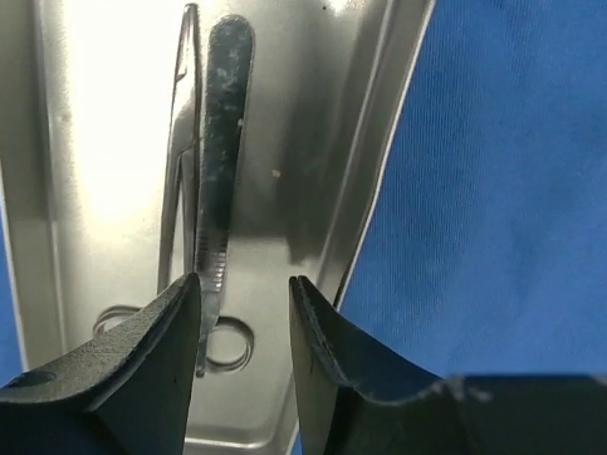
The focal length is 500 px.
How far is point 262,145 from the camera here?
13.9 centimetres

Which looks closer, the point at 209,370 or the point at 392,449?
the point at 392,449

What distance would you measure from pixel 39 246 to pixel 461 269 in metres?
0.136

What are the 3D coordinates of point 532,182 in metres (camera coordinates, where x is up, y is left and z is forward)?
(0.013, -0.067, 0.151)

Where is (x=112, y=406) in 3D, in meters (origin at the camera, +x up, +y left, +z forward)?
(-0.023, 0.025, 0.062)

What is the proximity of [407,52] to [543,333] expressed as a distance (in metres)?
0.121

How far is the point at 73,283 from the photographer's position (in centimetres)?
16.2

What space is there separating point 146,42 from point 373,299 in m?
0.109

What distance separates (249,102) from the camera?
0.433ft

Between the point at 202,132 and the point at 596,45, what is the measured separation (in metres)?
0.105

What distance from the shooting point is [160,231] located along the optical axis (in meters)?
0.153

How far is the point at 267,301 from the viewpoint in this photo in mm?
170

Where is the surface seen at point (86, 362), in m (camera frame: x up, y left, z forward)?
(-0.022, 0.036, 0.079)

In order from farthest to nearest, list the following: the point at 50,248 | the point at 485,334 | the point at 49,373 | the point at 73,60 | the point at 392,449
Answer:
the point at 485,334 → the point at 50,248 → the point at 73,60 → the point at 49,373 → the point at 392,449

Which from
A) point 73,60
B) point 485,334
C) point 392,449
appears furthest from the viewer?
point 485,334

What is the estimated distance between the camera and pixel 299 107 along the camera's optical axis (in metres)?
0.134

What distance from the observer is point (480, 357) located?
19.1cm

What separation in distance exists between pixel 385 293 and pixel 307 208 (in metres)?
0.044

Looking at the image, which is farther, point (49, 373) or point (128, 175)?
point (128, 175)

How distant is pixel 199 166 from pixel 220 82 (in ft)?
0.084

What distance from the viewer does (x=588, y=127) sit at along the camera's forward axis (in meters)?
0.143

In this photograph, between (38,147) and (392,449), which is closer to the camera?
(392,449)

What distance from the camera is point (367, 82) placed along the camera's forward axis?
132 mm
